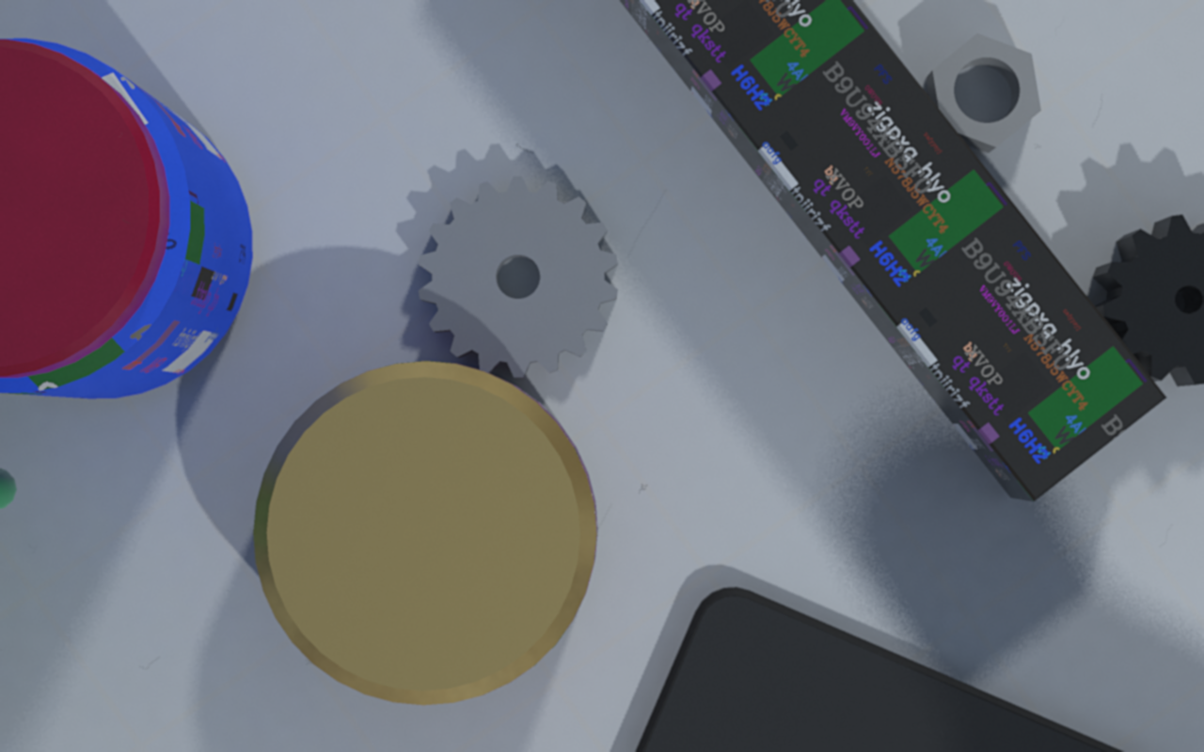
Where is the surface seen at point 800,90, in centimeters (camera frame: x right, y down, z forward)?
(4.9, -7.0, 58.7)

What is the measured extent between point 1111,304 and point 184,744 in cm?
26.3

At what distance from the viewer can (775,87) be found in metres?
0.587

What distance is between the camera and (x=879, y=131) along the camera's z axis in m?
0.586

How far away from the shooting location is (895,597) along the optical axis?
0.621m

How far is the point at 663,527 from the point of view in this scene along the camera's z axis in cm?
62.2

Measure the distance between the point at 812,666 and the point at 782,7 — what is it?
0.167 meters

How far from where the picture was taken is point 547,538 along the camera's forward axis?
1.925 feet

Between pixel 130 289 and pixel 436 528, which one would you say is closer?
pixel 130 289

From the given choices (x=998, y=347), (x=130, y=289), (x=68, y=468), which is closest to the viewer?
(x=130, y=289)

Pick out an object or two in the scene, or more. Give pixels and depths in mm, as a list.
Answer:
- nut (1012,71): 612 mm
- can (425,533): 587 mm

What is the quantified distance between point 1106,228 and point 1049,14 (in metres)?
0.058

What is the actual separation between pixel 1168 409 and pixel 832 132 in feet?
0.390

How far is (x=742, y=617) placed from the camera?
0.613m

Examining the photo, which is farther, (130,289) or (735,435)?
(735,435)

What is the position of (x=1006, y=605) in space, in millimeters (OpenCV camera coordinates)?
(105, 60, 620)

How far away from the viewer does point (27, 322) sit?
19.98 inches

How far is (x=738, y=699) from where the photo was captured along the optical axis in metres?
0.612
